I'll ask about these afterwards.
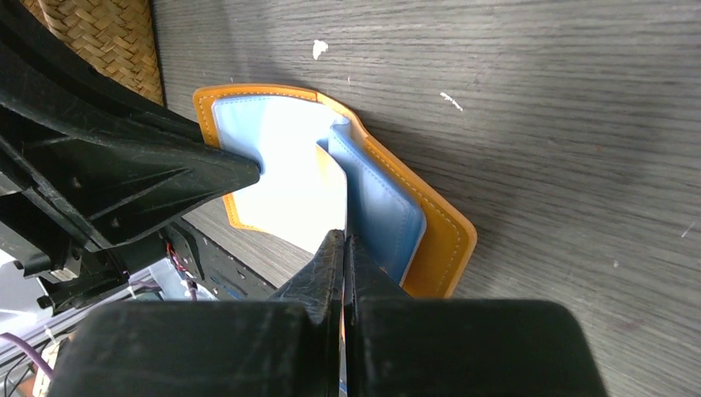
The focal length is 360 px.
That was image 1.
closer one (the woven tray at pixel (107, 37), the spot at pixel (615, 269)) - The spot at pixel (615, 269).
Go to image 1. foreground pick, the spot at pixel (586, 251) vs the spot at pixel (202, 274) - The spot at pixel (586, 251).
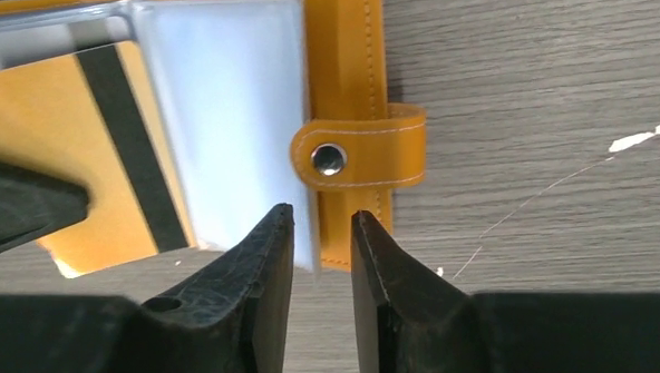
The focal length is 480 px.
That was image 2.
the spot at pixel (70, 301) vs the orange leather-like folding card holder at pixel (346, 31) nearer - The spot at pixel (70, 301).
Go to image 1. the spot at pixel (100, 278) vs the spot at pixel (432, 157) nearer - The spot at pixel (432, 157).
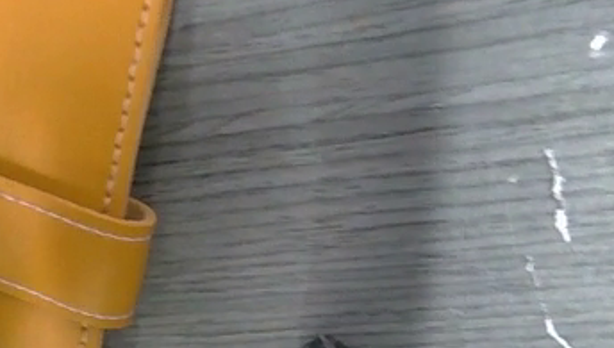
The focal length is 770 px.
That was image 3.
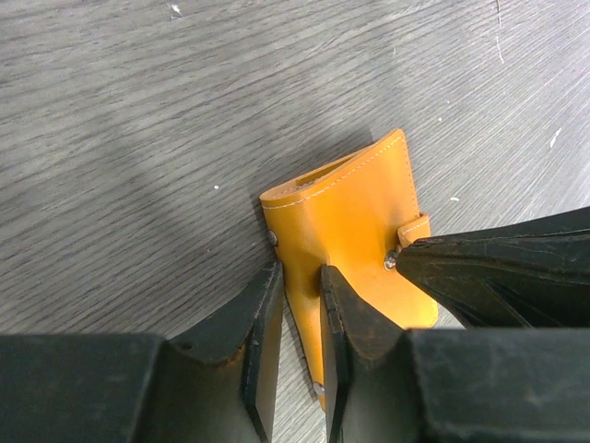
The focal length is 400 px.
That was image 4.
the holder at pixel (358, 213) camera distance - 152 mm.
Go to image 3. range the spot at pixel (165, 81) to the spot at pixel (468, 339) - 74 mm.
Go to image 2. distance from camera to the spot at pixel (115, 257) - 187 mm.
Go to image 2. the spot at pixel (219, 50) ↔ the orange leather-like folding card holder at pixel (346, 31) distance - 40 mm.
